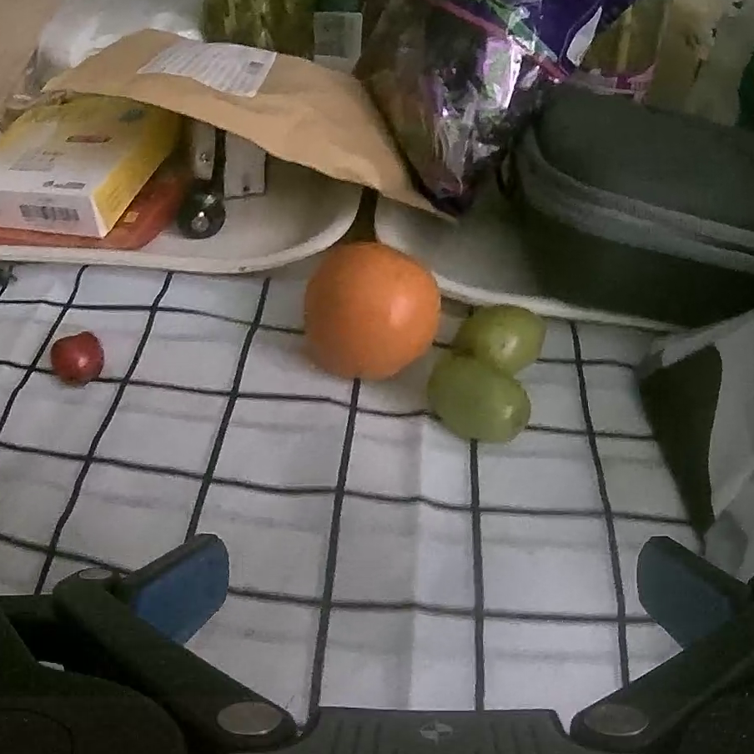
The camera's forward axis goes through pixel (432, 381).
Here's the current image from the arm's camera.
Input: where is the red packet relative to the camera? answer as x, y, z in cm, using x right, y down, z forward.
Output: (-15.3, -8.7, 28.7)
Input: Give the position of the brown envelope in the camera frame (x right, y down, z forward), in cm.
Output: (-7.3, -13.3, 26.1)
